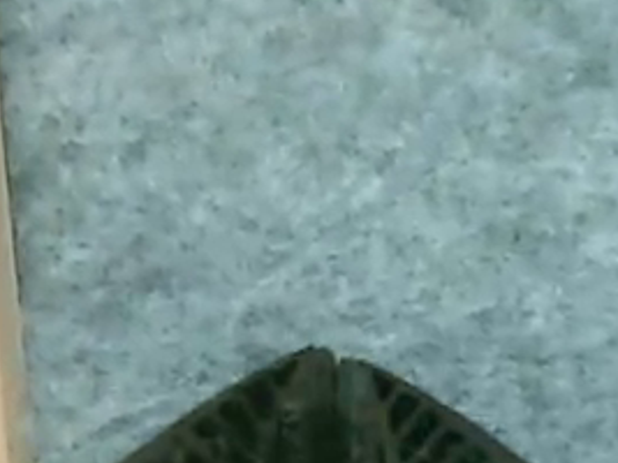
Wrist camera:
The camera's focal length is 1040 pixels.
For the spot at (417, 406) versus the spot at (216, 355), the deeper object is the spot at (216, 355).
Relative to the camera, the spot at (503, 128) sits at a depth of 15 cm.
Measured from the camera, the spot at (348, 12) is 15 cm away.
